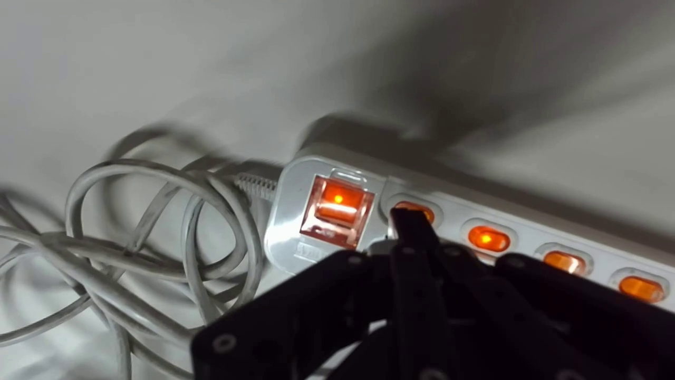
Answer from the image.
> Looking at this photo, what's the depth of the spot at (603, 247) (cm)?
Close to 20.1 cm.
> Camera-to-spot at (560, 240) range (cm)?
Roughly 20.3 cm from the viewpoint.
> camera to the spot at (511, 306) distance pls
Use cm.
The spot at (511, 306) sits about 9.3 cm away.
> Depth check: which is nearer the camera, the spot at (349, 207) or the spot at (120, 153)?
Pretty sure it's the spot at (349, 207).
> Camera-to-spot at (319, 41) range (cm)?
21.9 cm from the camera.
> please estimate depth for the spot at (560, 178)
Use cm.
22.7 cm or so.
